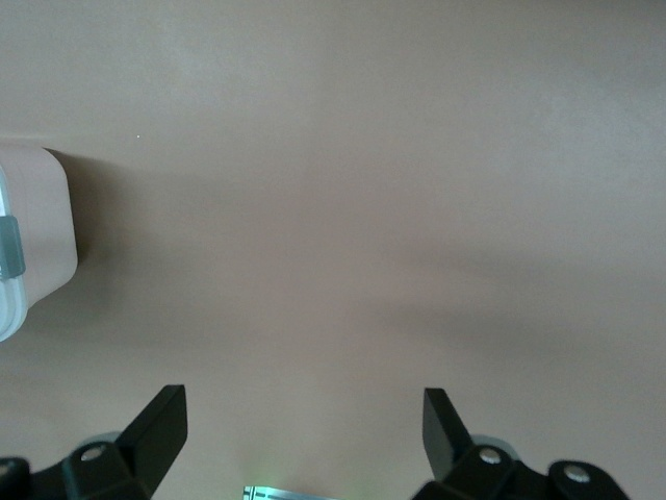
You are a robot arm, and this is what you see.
distance from camera to the pink box at (36, 229) (cm)? Reply in plain English. -> It's about 46.0cm away.
What's farther from the viewpoint: pixel (639, 36) or pixel (462, 408)? Reply in plain English. -> I'd go with pixel (462, 408).
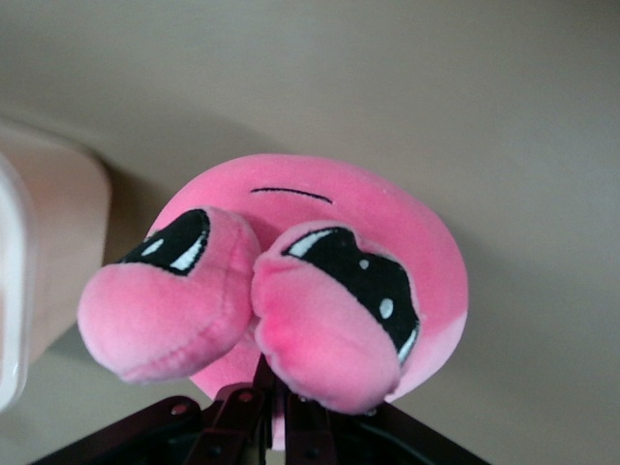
distance from camera to the box at (48, 251) (cm)? Reply in plain English. -> It's about 28.3cm away.
What's farther from the viewpoint: pixel (575, 259) or pixel (575, 423)? Reply in plain English. -> I'd go with pixel (575, 423).
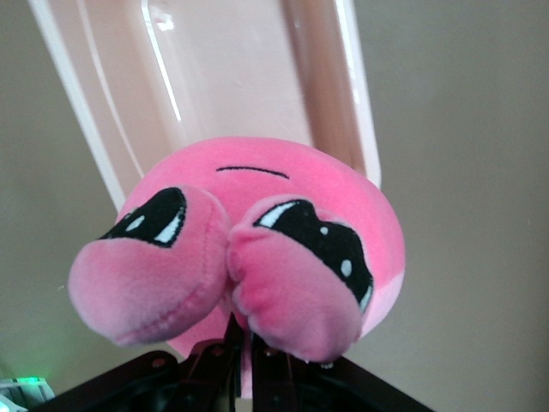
distance from camera to pixel (119, 319) (cm)? Reply in plain English. -> It's about 9.1cm away.
What's farther from the viewpoint: the toy at (258, 249) or the box at (258, 77)? Reply in plain English. -> I'd go with the box.
